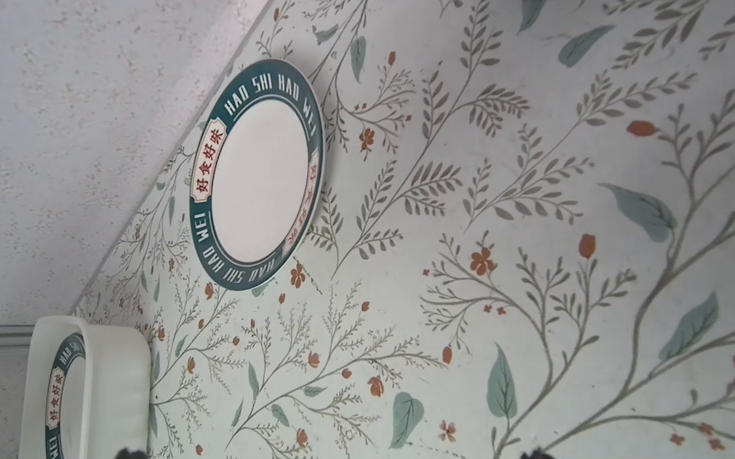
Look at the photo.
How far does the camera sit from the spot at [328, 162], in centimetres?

approx. 28.6 centimetres

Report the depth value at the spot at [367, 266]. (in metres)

approx. 0.249 metres

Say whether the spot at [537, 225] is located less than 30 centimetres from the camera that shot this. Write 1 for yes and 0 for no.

1

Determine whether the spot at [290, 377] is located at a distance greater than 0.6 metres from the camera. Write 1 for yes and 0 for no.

0

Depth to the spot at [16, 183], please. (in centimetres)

approx. 44.1 centimetres

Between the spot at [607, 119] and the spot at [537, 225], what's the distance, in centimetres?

approx. 5.2 centimetres

